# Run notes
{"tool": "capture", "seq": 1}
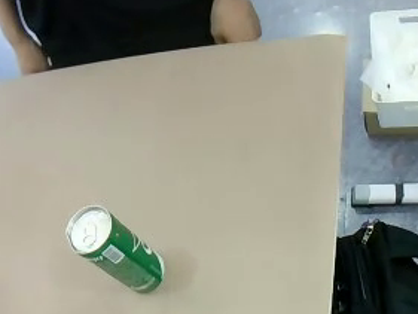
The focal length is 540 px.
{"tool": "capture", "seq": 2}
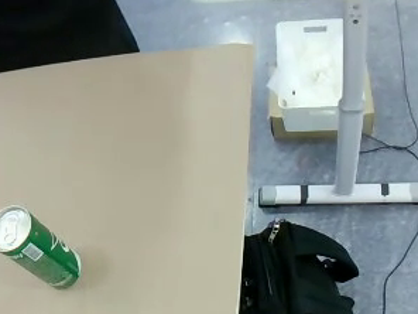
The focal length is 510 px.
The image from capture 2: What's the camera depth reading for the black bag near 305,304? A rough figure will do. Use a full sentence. The black bag near 305,304 sits 1060 millimetres from the camera.
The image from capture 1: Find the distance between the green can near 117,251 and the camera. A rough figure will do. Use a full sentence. The photo places the green can near 117,251 at a depth of 524 millimetres.
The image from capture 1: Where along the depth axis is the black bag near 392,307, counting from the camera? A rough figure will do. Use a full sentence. The camera's distance to the black bag near 392,307 comes out to 1002 millimetres.
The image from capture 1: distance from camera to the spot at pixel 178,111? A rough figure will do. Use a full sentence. From where the picture was taken, the spot at pixel 178,111 is about 745 millimetres away.
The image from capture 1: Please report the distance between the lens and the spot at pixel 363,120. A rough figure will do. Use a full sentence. The estimated depth of the spot at pixel 363,120 from the camera is 1692 millimetres.
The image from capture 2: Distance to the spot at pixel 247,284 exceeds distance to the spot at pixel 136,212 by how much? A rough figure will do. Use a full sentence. Compared with the spot at pixel 136,212, the spot at pixel 247,284 is farther from the lens by 466 millimetres.
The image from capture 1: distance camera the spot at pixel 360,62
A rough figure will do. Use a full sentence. In camera coordinates, the spot at pixel 360,62 has a depth of 1819 millimetres.
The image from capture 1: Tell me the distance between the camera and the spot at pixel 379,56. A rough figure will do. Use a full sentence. The estimated depth of the spot at pixel 379,56 from the camera is 1581 millimetres.
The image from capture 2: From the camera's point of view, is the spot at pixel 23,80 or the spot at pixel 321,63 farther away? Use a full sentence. Between the spot at pixel 321,63 and the spot at pixel 23,80, the more distant from the lens is the spot at pixel 321,63.
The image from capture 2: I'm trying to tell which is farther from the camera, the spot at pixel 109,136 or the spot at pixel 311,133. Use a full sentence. Seen from the camera, of the spot at pixel 109,136 and the spot at pixel 311,133 the further one is the spot at pixel 311,133.
